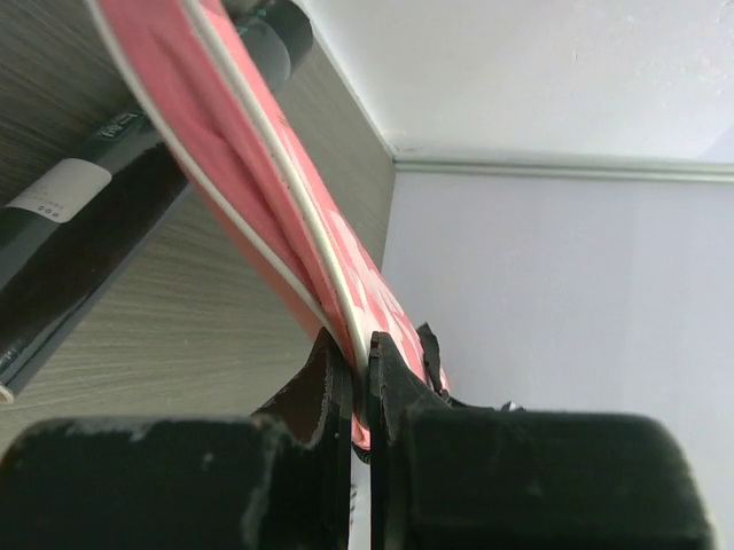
Prompt: how far is it the point at column 509, row 257 to the point at column 648, row 228
(Unit: inches) Roughly is fine. Digits only.
Response: 10

Prompt: Please report the distance between the lens and the point at column 204, row 69. (Unit: inches) Roughly is fine. Digits only.
Response: 4

Prompt: What depth does the camera see the point at column 548, row 331 at? (Unit: inches) Roughly is fine. Digits only.
Response: 35

Prompt: How much distance lies between the point at column 204, row 69 and the point at column 548, row 331, point to point? (Unit: inches) Roughly is fine. Digits only.
Response: 35

Prompt: Give me the depth of the point at column 532, row 351. (Unit: inches) Roughly is fine. Digits only.
Response: 35

